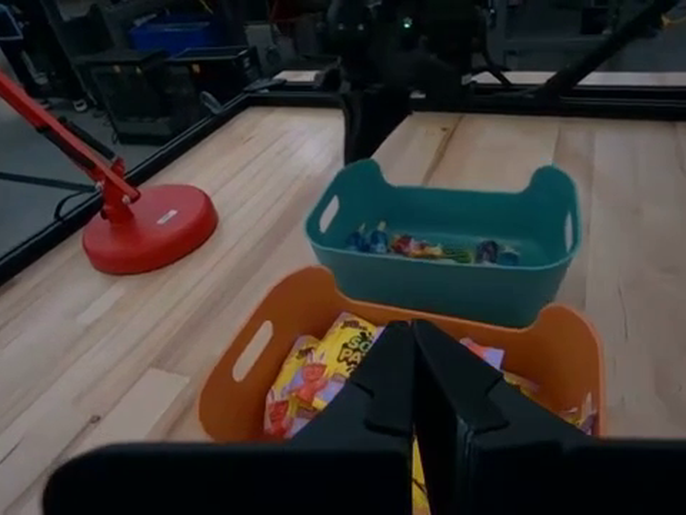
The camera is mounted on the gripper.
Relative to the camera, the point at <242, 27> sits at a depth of three hundred forty-four centimetres.
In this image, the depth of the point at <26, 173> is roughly two hundred ninety-three centimetres.
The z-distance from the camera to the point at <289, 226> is fifty-two centimetres.
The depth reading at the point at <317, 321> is thirty-four centimetres.
